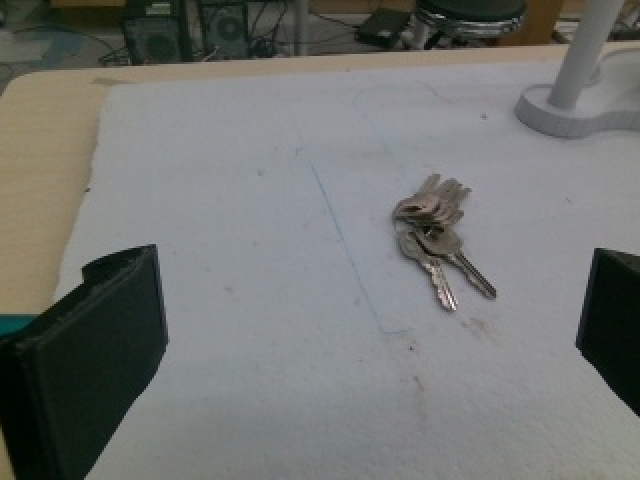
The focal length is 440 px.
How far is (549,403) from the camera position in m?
0.17

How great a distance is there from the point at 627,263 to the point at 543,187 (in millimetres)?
206

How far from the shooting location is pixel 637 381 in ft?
0.26

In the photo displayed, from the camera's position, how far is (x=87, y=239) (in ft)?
0.72

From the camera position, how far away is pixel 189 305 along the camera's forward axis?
194 millimetres

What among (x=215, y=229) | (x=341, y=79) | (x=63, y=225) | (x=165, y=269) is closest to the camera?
(x=165, y=269)

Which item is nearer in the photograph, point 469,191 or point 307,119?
point 469,191

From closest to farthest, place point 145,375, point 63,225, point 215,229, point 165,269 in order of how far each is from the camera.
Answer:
point 145,375
point 165,269
point 215,229
point 63,225

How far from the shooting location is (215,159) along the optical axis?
0.900 ft

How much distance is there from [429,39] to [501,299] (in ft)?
4.04

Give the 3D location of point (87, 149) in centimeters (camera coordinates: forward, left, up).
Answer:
(30.8, 16.4, 6.4)

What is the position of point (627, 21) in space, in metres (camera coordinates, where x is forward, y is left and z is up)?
(2.117, -1.531, 1.093)

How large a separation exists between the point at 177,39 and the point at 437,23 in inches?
30.34

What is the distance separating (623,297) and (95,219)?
23.3cm

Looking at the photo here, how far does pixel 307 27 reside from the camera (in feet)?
5.60

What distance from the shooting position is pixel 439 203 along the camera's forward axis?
238 millimetres

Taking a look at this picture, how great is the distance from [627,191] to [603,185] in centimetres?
1.4

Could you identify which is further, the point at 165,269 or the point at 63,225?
the point at 63,225

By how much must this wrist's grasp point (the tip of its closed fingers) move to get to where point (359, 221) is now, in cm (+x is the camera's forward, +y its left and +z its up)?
(12.5, -1.0, 1.8)

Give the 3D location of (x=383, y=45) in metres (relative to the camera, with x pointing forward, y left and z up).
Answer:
(2.089, -0.305, 0.943)

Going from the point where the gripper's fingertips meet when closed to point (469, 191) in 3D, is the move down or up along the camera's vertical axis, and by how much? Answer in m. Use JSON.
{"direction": "up", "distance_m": 0.037}

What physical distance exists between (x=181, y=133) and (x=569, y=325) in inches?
10.03

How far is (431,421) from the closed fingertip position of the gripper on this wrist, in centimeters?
8.2

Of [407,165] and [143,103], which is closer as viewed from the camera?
[407,165]

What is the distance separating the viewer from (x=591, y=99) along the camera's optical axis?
0.33 metres

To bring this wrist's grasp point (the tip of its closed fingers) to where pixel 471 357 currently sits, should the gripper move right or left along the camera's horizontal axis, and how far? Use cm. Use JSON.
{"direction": "right", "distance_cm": 5.2}

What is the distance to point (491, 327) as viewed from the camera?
19.1 cm
